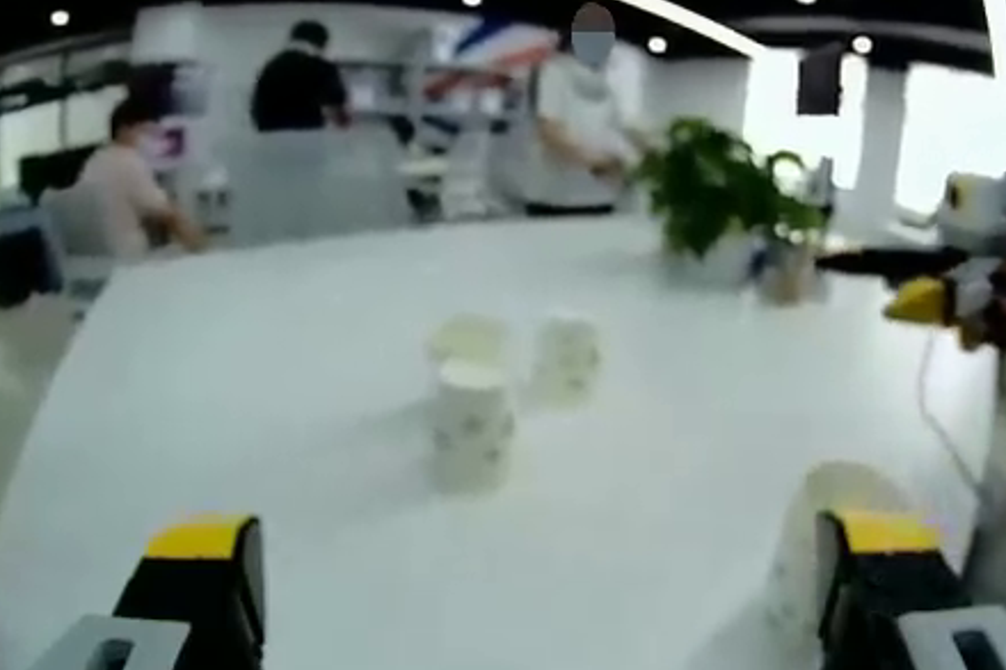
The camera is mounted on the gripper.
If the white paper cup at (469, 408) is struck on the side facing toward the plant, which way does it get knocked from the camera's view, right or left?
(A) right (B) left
B
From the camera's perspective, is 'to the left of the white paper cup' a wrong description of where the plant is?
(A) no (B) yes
B
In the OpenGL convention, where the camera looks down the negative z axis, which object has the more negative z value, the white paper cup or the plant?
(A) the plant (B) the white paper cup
A
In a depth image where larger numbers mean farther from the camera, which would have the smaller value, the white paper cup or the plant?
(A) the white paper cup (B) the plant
A
